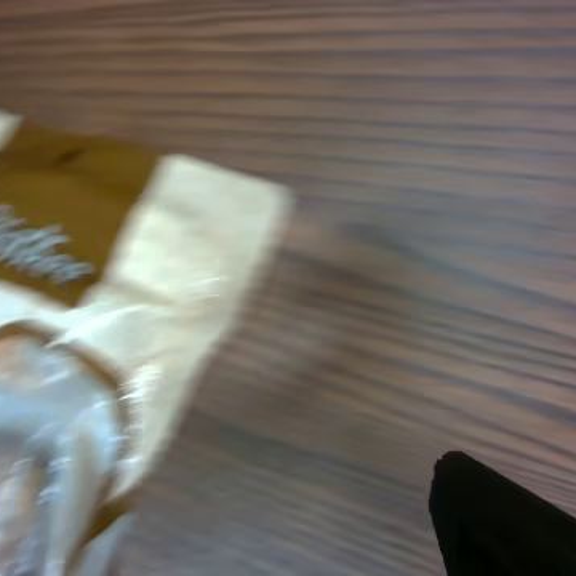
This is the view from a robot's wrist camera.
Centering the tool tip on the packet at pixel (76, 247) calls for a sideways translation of 1.8 in left.
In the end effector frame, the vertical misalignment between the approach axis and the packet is 0.5 in up.
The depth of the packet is 6.6 in.
